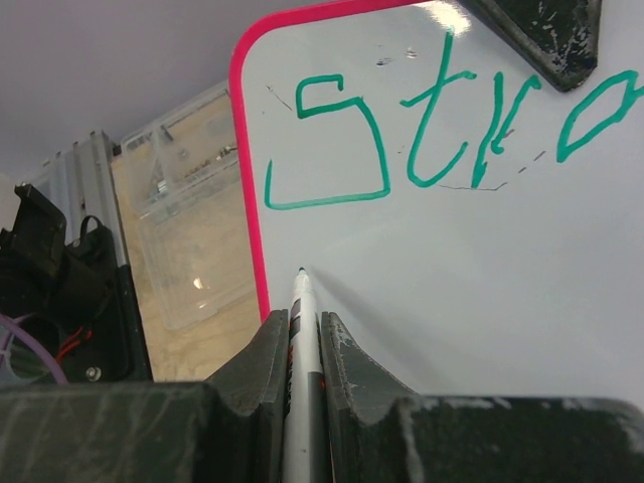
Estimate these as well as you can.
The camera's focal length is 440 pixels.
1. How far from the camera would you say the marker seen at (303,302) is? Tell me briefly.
Estimated at 144 mm.
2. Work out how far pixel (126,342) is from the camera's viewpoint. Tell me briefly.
Close to 403 mm.
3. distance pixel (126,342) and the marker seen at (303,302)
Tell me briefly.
Close to 323 mm.
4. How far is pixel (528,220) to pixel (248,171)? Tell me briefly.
I get 114 mm.
